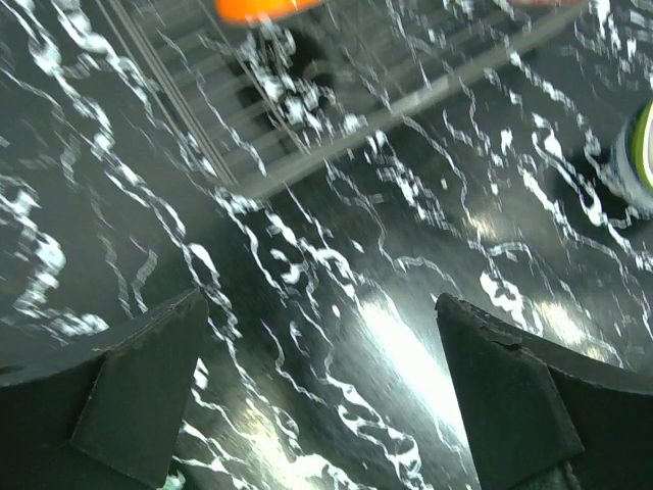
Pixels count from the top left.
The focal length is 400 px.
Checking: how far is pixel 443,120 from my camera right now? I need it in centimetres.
38.5
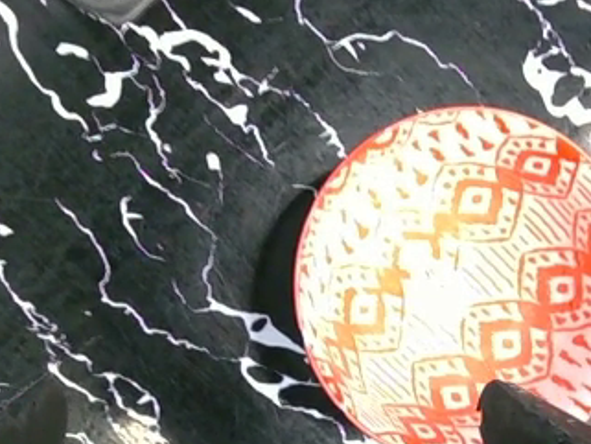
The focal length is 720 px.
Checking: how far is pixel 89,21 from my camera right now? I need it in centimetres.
28.4
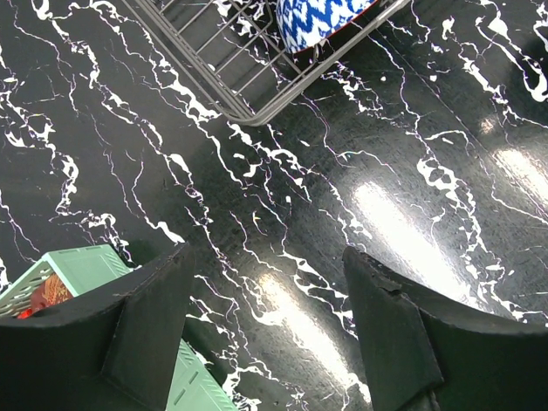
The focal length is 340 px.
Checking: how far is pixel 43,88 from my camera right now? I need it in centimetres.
38.2
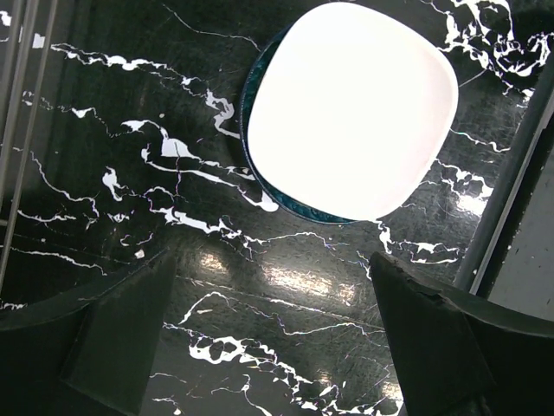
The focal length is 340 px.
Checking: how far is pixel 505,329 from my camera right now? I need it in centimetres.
6.5
